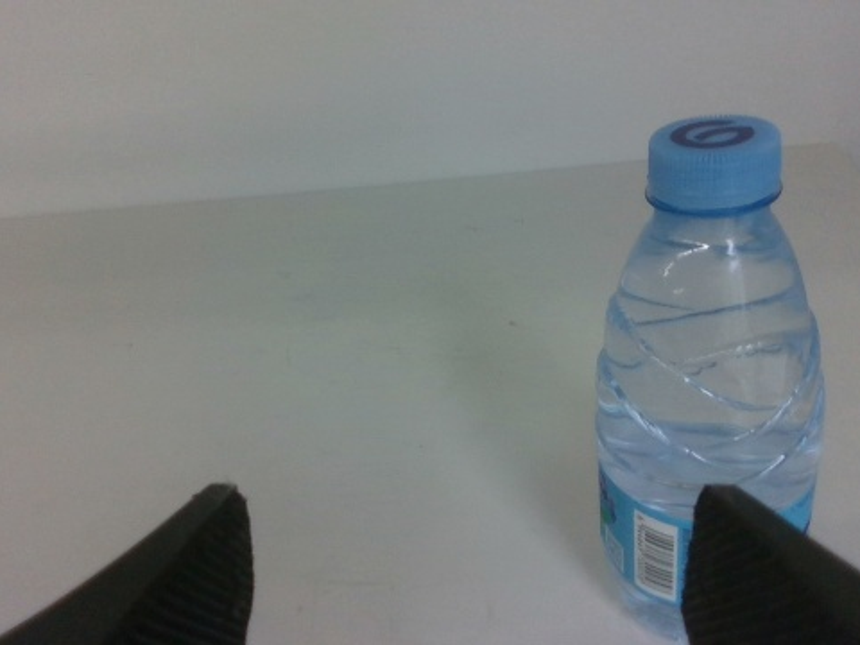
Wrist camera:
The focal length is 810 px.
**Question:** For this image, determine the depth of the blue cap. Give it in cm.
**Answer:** 18.6 cm

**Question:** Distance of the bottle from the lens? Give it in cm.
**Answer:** 20.6 cm

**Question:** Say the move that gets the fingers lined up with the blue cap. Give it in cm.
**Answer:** right 5.8 cm, up 4.2 cm

